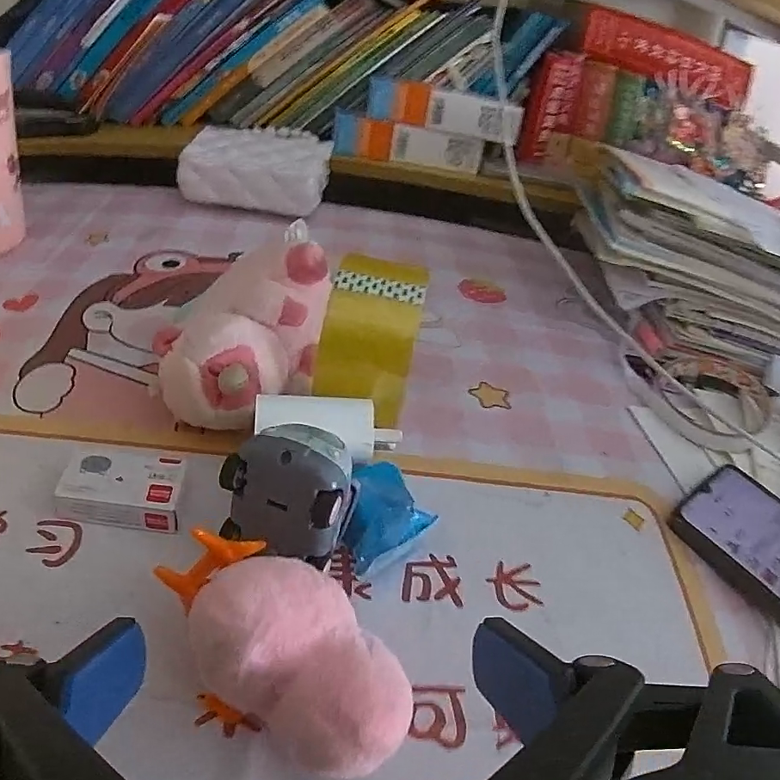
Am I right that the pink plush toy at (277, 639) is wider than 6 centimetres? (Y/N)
N
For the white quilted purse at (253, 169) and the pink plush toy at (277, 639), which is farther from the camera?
white quilted purse
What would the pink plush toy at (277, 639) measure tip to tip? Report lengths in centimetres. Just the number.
7.5
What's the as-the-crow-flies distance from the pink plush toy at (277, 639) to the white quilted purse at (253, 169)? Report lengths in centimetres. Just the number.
42.5
